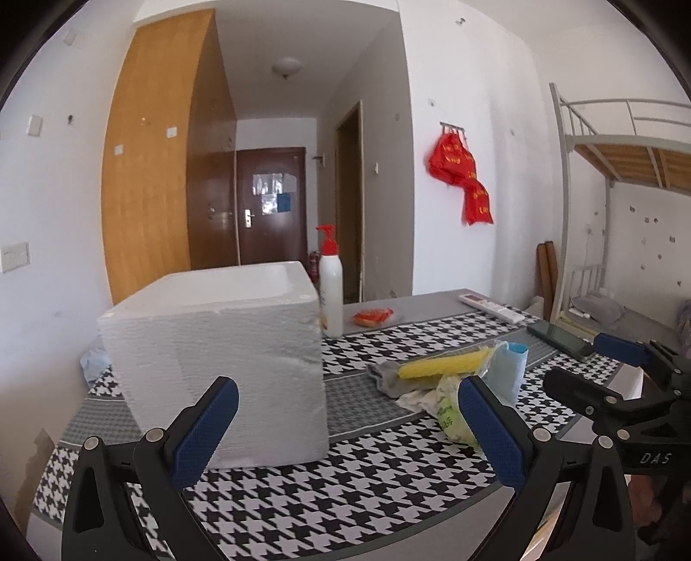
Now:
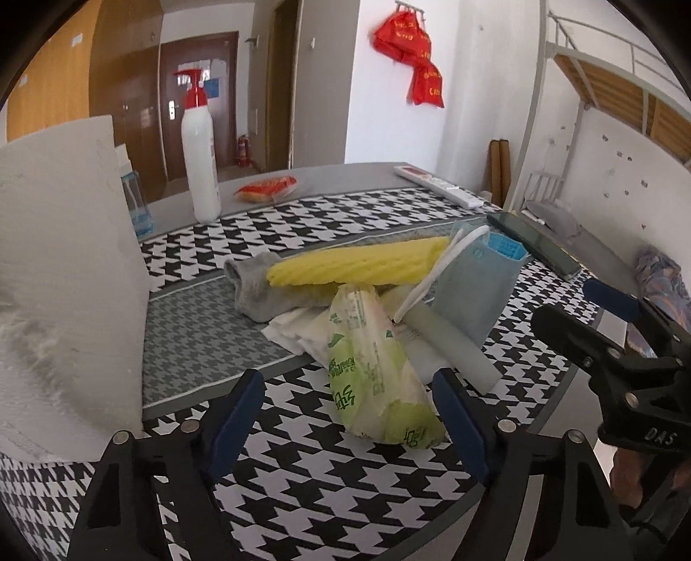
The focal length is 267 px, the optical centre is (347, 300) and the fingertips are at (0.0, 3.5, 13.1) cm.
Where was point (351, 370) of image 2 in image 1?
[450, 410]
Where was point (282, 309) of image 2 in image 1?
[406, 391]
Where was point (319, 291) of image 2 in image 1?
[427, 381]
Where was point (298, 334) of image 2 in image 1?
[418, 401]
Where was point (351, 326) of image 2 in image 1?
[449, 391]
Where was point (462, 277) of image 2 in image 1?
[499, 369]
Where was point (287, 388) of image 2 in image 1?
[413, 427]
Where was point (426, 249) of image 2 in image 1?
[482, 354]
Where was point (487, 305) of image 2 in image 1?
[513, 381]
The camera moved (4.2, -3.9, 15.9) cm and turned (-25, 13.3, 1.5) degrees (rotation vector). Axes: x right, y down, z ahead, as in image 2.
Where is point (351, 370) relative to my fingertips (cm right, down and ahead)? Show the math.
In image 1: (450, 410)
Lens distortion: too large to triangulate
Depth ≈ 12.2 cm
Right of the camera = (x - centre x) * depth / focal length = (351 - 347) * 12.2 / 267 = 0.2 cm
Down from the camera = (y - centre y) * depth / focal length = (370 - 300) * 12.2 / 267 = 3.2 cm
Offset = (right, down, depth) - fingertips = (0.2, 3.2, 12.2) - (0.0, 3.5, 13.1) = (0.2, -0.3, -0.9) cm
Between the fingers? yes
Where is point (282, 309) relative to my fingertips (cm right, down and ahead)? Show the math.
In image 1: (406, 391)
Lens distortion: too large to triangulate
Depth ≈ 17.9 cm
Right of the camera = (x - centre x) * depth / focal length = (282 - 347) * 17.9 / 267 = -4.4 cm
Down from the camera = (y - centre y) * depth / focal length = (309 - 300) * 17.9 / 267 = 0.6 cm
Offset = (right, down, depth) - fingertips = (-4.4, 0.6, 17.9) - (0.0, 3.5, 13.1) = (-4.4, -2.9, 4.8) cm
Between the fingers? no
